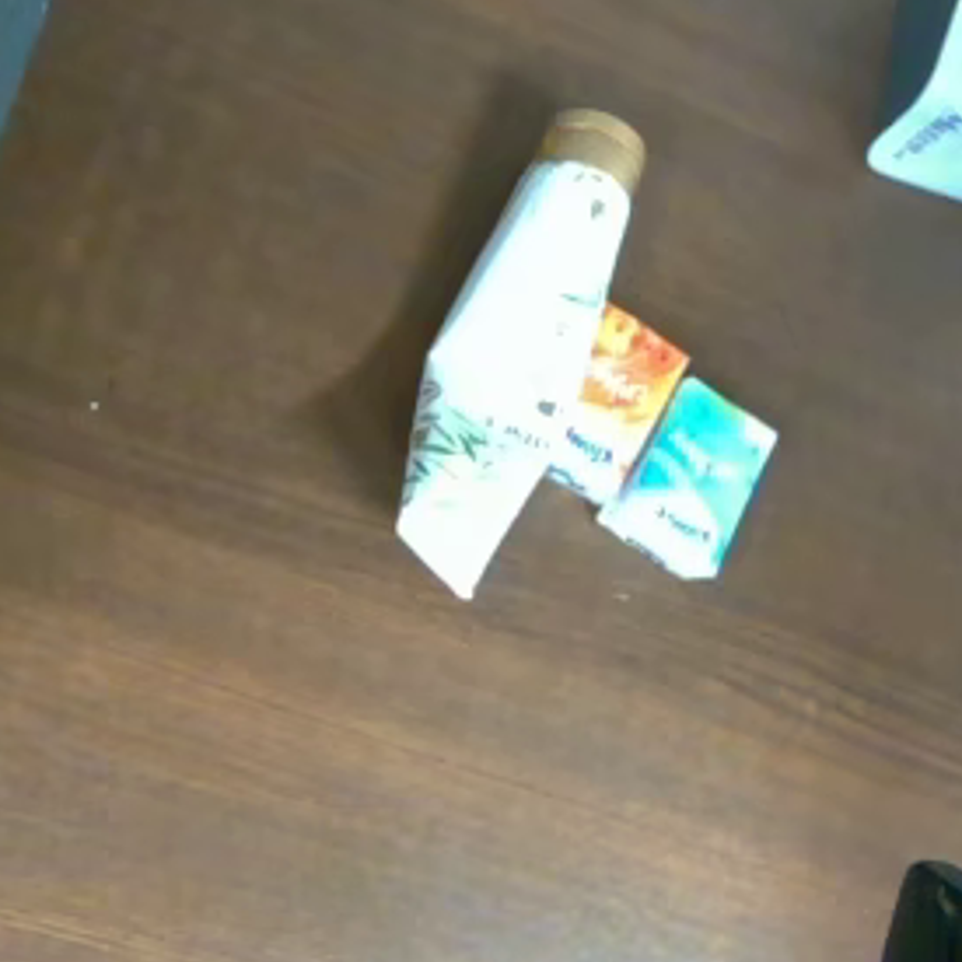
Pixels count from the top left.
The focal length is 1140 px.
Question: Suppose you trimmed away the left half of the picture. Would most of the teal packet at [676, 508] remain?
Answer: yes

Question: If this image were projected onto a see-through screen, is the teal packet at [676, 508] on the left or right for viewers on the projector's side?
Answer: right

